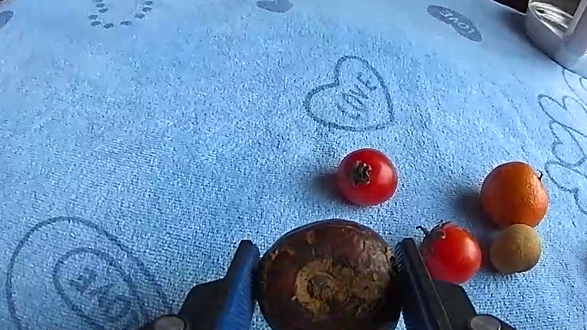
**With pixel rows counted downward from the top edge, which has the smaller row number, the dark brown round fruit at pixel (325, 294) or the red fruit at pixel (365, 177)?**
the red fruit

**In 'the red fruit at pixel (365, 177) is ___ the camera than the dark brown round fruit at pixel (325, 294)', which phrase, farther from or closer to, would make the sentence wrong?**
closer to

